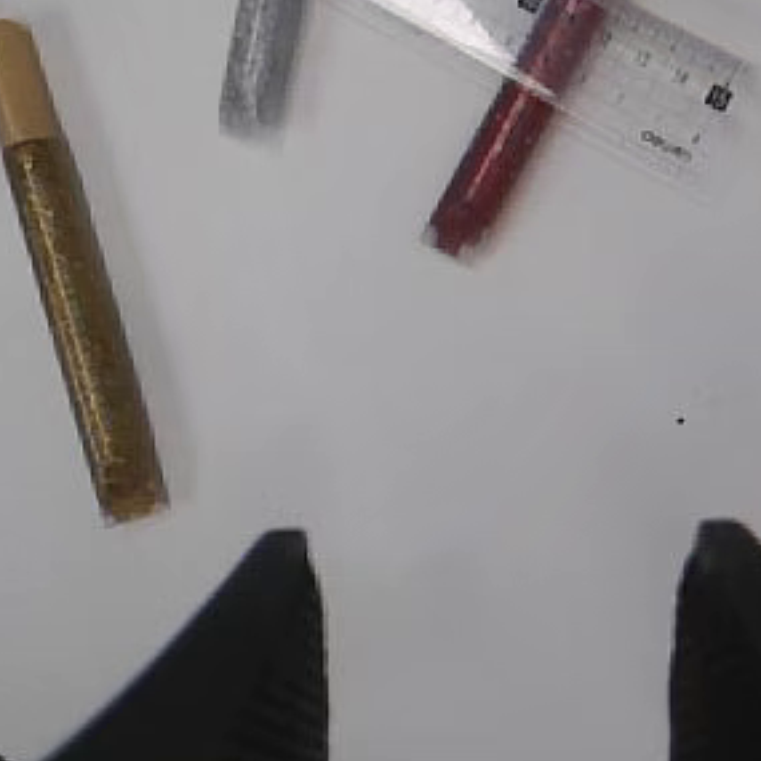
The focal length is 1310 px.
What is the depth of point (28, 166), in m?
0.328
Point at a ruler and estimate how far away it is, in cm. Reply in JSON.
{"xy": [652, 97], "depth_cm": 30.4}
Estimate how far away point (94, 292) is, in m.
0.329
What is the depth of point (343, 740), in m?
0.325
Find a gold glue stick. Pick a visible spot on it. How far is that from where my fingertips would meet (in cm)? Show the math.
Where the fingertips would meet: pixel (490, 565), depth: about 12.1 cm
Gold glue stick: pixel (49, 193), depth: about 32.8 cm
Ahead = object depth - fingertip depth = 32.8 - 12.1 = 20.7 cm
Right of the fingertips: about -11.2 cm
Down from the fingertips: about -5.0 cm
Distance = sqrt(ahead^2 + right^2 + down^2) = sqrt(20.7^2 + (-11.2)^2 + (-5.0)^2) = 24.1 cm
